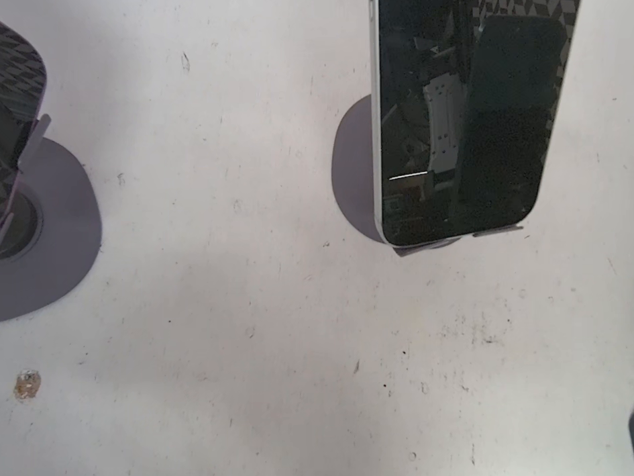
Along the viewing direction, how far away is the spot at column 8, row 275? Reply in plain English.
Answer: Seen from the camera, the spot at column 8, row 275 lies at a depth of 21.8cm.
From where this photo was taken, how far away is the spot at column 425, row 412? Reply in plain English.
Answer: The camera's distance to the spot at column 425, row 412 comes out to 21.0cm.
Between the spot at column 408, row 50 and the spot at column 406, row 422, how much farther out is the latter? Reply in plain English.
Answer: Depth-wise, the spot at column 406, row 422 exceeds the spot at column 408, row 50 by 5.3cm.
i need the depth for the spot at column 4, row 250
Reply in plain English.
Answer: The spot at column 4, row 250 sits 21.4cm from the camera.
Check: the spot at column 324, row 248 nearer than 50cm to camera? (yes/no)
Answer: Yes.
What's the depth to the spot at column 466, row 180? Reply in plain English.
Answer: The distance from the camera to the spot at column 466, row 180 is 17.8cm.
